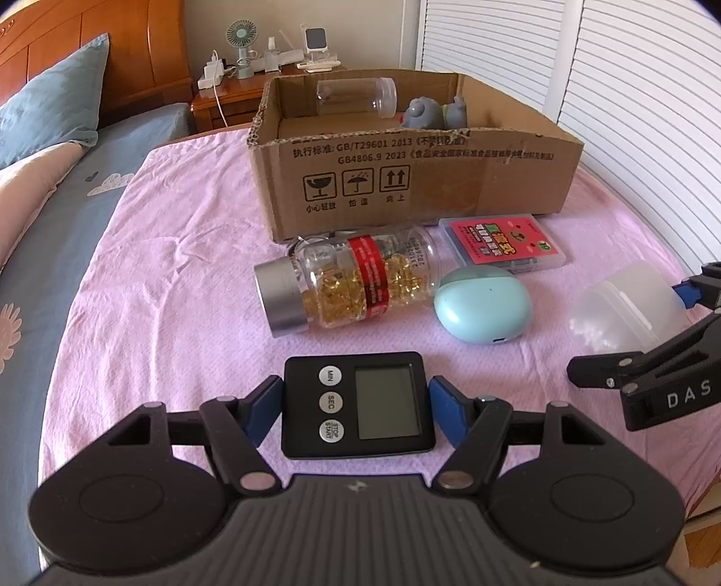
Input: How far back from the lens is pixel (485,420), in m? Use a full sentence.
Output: The distance between the lens and pixel (485,420) is 0.083 m.
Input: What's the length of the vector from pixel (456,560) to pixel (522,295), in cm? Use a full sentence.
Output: distance from pixel (456,560) to pixel (522,295) is roughly 16.3 cm
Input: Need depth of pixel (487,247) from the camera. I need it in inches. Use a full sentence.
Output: The distance between the lens and pixel (487,247) is 8.6 in.
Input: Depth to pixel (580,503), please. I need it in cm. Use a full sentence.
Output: In this image, the depth of pixel (580,503) is roughly 4.5 cm.
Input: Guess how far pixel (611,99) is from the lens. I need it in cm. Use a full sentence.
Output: The distance between the lens and pixel (611,99) is 38.6 cm.
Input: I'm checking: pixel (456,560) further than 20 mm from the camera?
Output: Yes.
